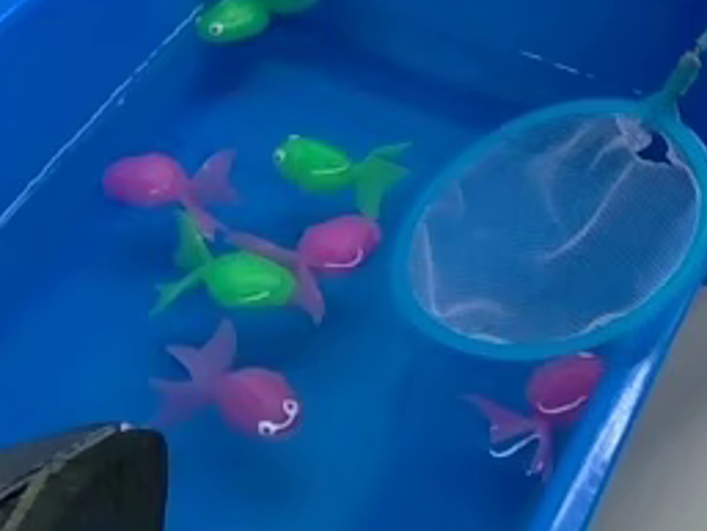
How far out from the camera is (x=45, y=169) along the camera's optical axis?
1.033 feet

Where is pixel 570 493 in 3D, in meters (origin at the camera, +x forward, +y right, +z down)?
(0.200, 0.041, 0.043)

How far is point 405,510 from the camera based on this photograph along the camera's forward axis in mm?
258

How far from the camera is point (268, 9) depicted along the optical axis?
370 mm

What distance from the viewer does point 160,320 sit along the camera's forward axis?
0.997 feet

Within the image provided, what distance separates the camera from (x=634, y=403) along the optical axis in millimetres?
210

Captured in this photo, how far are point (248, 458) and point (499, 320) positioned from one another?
0.255ft

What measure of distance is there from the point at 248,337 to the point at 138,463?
0.205 metres

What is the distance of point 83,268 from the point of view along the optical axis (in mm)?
322

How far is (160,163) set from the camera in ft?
1.073

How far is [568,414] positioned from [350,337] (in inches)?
2.73

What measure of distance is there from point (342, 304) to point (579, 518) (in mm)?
120

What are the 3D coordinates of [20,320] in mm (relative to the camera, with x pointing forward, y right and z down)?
(309, -91, 16)

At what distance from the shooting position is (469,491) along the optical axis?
26.0 cm

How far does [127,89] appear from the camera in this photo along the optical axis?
33.6 centimetres

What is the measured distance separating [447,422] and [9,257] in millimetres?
128

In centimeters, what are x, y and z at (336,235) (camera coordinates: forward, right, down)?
(30.8, -0.5, -0.8)
